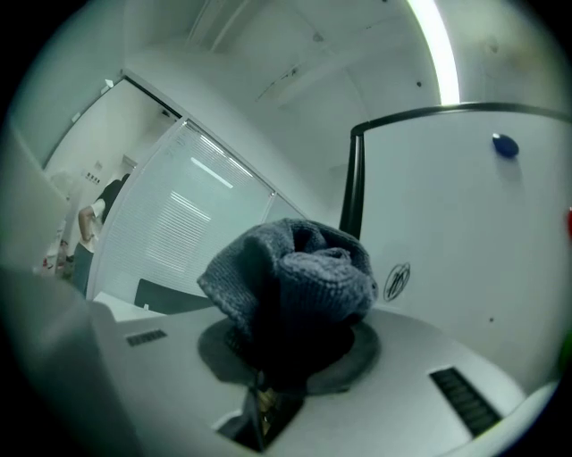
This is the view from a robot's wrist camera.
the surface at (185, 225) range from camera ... 3 feet
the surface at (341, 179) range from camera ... 8 feet
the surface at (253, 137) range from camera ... 5 feet
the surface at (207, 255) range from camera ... 4 feet
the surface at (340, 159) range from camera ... 8 feet
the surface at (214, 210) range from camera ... 4 feet
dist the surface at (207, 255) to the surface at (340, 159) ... 9 feet
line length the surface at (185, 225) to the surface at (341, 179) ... 9 feet
